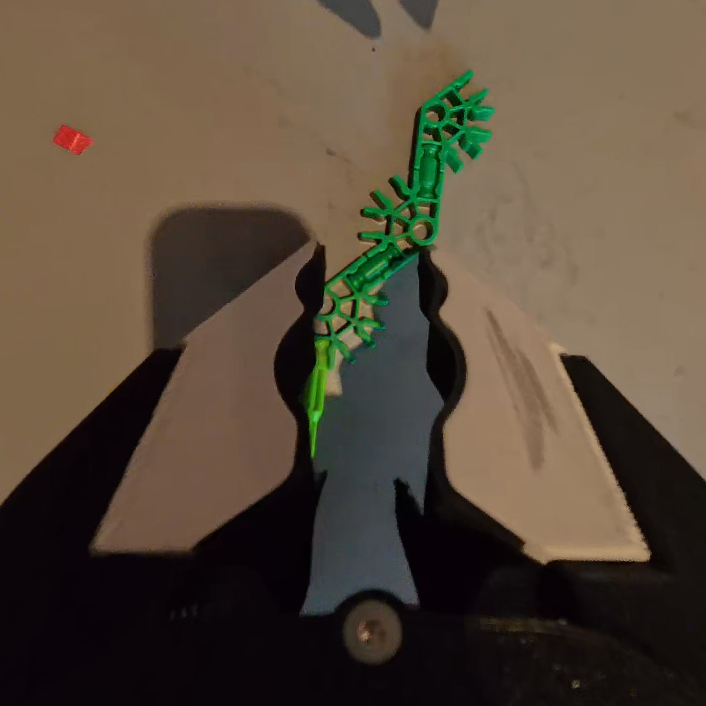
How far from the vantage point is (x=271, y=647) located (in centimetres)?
5.4

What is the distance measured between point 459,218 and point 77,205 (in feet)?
0.387

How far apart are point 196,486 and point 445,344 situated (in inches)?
2.08

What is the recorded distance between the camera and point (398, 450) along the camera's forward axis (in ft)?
0.524

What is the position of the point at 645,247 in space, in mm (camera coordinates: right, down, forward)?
(97, -36, 163)

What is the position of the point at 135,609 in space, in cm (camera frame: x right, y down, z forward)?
(-2.4, 2.8, 6.1)

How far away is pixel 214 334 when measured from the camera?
10.0cm

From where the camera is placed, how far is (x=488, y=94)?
0.526 ft

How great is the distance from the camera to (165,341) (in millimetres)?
157

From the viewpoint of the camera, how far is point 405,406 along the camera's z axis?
0.160 m

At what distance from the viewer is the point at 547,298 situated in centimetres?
16.1

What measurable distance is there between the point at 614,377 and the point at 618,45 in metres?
0.114

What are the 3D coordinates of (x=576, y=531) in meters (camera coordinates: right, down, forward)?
(0.029, 0.022, 0.067)

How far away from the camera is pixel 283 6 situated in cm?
15.8

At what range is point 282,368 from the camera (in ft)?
0.311
